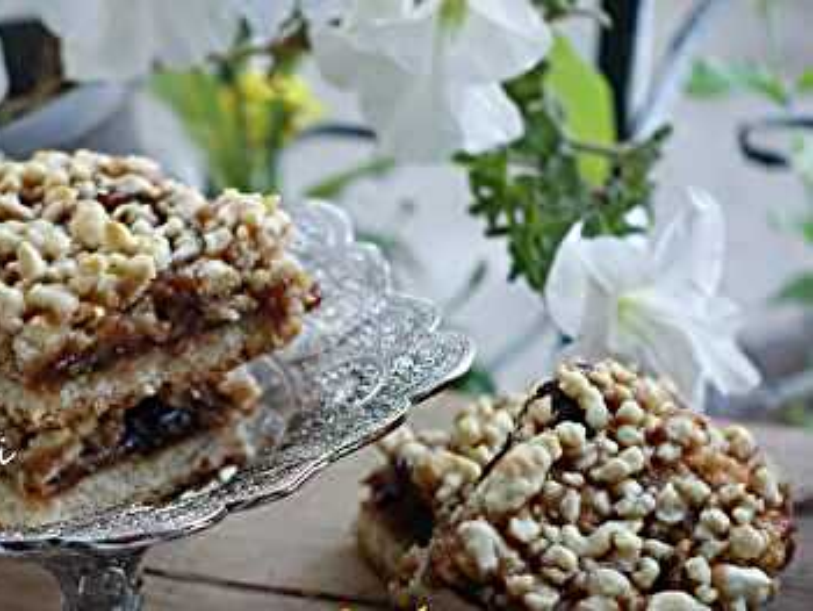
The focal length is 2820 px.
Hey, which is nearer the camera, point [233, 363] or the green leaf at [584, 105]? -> point [233, 363]
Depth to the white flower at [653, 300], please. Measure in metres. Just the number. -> 0.649
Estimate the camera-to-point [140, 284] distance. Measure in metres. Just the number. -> 0.584
